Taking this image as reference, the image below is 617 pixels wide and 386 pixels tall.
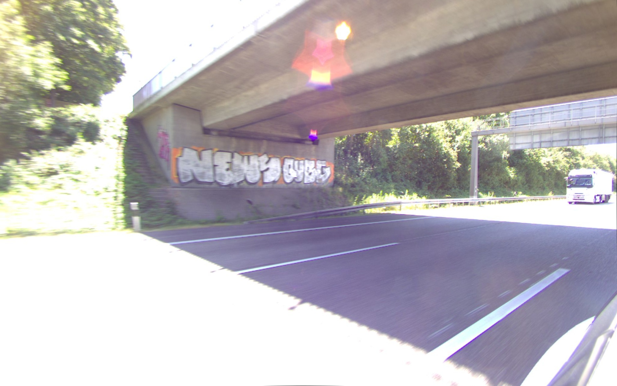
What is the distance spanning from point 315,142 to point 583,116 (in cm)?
2245

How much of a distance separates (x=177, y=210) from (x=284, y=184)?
9499 millimetres

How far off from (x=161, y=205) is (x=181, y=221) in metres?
2.50

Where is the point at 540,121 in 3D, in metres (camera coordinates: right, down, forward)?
(21.43, -5.93, 28.98)

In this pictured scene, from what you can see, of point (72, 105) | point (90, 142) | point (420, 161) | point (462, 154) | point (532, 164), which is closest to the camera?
point (90, 142)

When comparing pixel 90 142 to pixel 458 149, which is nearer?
pixel 90 142

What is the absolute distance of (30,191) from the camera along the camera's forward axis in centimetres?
1254

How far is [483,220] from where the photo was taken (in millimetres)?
15139

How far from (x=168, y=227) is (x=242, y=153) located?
9804 mm

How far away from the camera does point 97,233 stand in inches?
412

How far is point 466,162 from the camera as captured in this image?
39419mm

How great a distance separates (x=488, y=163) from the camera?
147 feet

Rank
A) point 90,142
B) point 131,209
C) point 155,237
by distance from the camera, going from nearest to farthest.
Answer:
point 155,237, point 131,209, point 90,142

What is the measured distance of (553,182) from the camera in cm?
6284

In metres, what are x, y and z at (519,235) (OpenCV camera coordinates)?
(6.91, 1.42, 10.27)

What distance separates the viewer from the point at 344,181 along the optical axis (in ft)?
90.0

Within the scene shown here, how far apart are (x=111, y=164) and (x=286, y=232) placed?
1157 centimetres

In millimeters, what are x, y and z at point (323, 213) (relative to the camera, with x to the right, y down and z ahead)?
(1033, 1248, 17335)

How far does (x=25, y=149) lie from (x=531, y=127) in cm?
3675

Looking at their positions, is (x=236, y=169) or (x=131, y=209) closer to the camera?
(x=131, y=209)

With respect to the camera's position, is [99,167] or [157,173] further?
[157,173]

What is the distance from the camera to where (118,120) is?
72.4ft

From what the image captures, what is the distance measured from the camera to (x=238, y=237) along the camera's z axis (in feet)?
31.5
